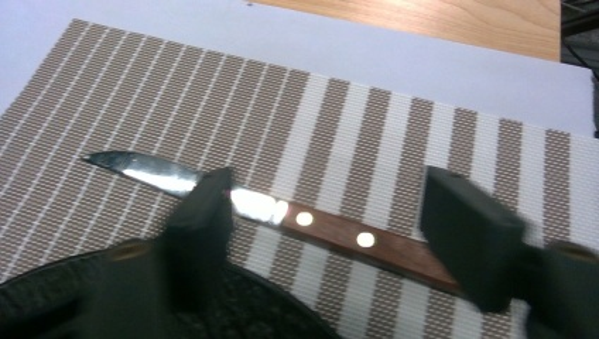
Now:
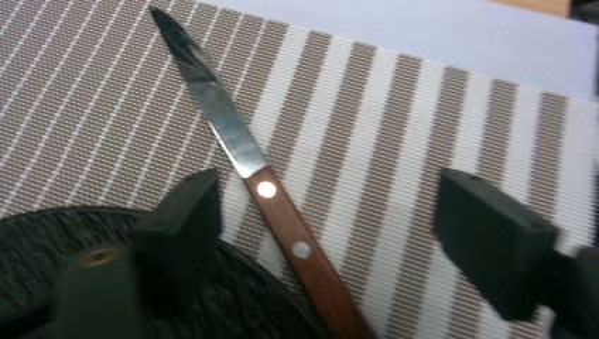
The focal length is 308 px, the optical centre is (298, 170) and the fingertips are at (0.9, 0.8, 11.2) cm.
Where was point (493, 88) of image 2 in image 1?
[501, 126]
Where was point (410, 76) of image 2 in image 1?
[424, 118]
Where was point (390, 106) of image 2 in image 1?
[408, 146]
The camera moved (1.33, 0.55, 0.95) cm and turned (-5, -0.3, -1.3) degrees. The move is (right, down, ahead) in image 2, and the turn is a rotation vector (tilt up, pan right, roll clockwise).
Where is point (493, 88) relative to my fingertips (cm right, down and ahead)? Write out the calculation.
Same point in image 1: (501, 126)
Lens distortion: small
Without the rotation = (501, 126) rotated by (5, 0.3, 1.3) degrees = (508, 103)
Parallax in x = 508 - 493 = 15 px
Pixels from centre = 508 - 298 = 210 px
Depth = (focal length * move right - pixels from centre * move ahead) / parallax = (308 * 1.33 - 210 * 0.95) / 15 = (409.64 - 199.5) / 15 = 210.14 / 15 = 14.0 cm
Right of the camera ~ 9.0 cm
Down from the camera ~ -3.8 cm
Offset = (right, down, depth) - fingertips = (9.0, -3.8, 14.0) - (0.9, 0.8, 11.2) = (8.1, -4.6, 2.8) cm
If I closed now, would that point be between the fingertips? no
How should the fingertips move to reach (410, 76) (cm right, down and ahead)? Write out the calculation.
Same point in image 1: (424, 118)
Lens distortion: small
Without the rotation = (424, 118) rotated by (5, 0.3, 1.3) degrees = (430, 93)
Parallax in x = 430 - 410 = 20 px
Pixels from centre = 430 - 298 = 132 px
Depth = (focal length * move right - pixels from centre * move ahead) / parallax = (308 * 1.33 - 132 * 0.95) / 20 = (409.64 - 125.4) / 20 = 284.24 / 20 = 14.2 cm
Right of the camera = (x - centre x) * depth / focal length = (410 - 298) * 14.2 / 308 = 5.2 cm
Down from the camera = (y - centre y) * depth / focal length = (76 - 170) * 14.2 / 308 = -4.3 cm
Offset = (right, down, depth) - fingertips = (5.2, -4.3, 14.2) - (0.9, 0.8, 11.2) = (4.3, -5.1, 3.0) cm
If I closed now, would that point be between the fingertips? no
